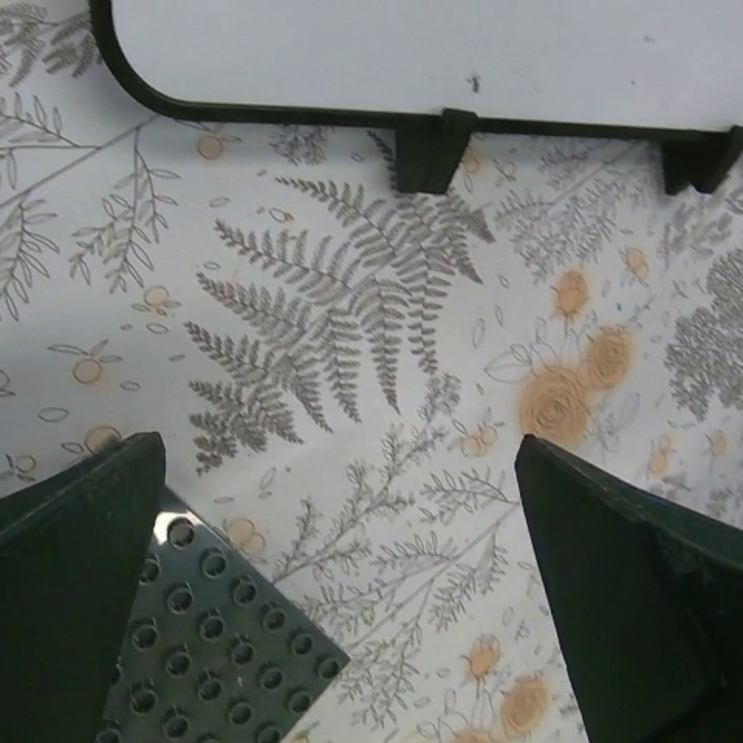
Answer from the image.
Prompt: Is the black strip @ (171, 107) down or up from the dark perforated plate @ (223, 661), going by the image?
Response: Up.

Prompt: Which horizontal side of the dark perforated plate @ (223, 661) does the robot's hand occupy in the photo?
Response: Right.

Prompt: Please say whether the floral cloth @ (96, 270) appears left or right of the dark perforated plate @ (223, 661) in the photo.
Response: Left.

